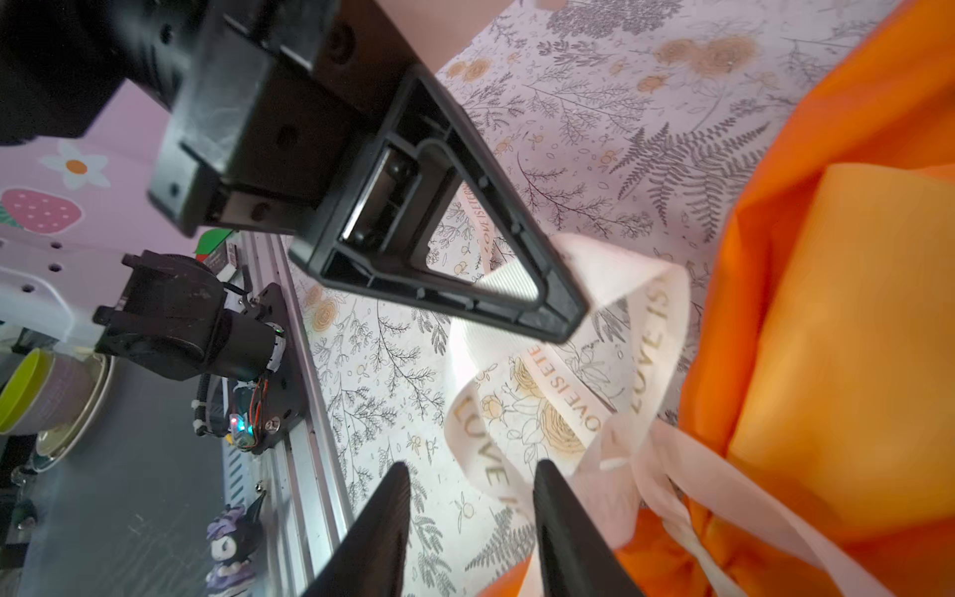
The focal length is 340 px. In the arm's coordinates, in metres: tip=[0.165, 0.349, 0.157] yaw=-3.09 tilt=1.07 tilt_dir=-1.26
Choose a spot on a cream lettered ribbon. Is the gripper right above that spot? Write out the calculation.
Cream lettered ribbon: pixel (656, 331)
Going straight down, the gripper lands at: (570, 493)
Error right in the image ≈ 0.059 m
Error up in the image ≈ 0.044 m
Image right, in the arm's axes = (cos(yaw), sin(yaw)) = (cos(-3.09), sin(-3.09)) = (-0.999, -0.052)
Image up, in the arm's axes = (-sin(yaw), cos(yaw)) = (0.052, -0.999)
Move = error right * image right + error up * image up = 0.059 * (-0.999, -0.052) + 0.044 * (0.052, -0.999) = (-0.057, -0.047) m
Target = tip + move = (0.165, 0.349) + (-0.057, -0.047) = (0.108, 0.302) m
Length of the move = sqrt((-0.057)^2 + (-0.047)^2) = 0.074 m
Lined up (within 0.02 m)? 0.074 >= 0.02, so no
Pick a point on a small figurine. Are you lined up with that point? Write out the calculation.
Small figurine: pixel (233, 543)
Going straight down, the gripper lands at: (570, 493)
Error right in the image ≈ -0.265 m
Error up in the image ≈ -0.027 m
Image right, in the arm's axes = (cos(yaw), sin(yaw)) = (cos(-3.09), sin(-3.09)) = (-0.999, -0.052)
Image up, in the arm's axes = (-sin(yaw), cos(yaw)) = (0.052, -0.999)
Move = error right * image right + error up * image up = -0.265 * (-0.999, -0.052) + (-0.027) * (0.052, -0.999) = (0.263, 0.041) m
Target = tip + move = (0.165, 0.349) + (0.263, 0.041) = (0.428, 0.390) m
Length of the move = sqrt(0.263^2 + 0.041^2) = 0.266 m
Lined up (within 0.02 m)? 0.266 >= 0.02, so no
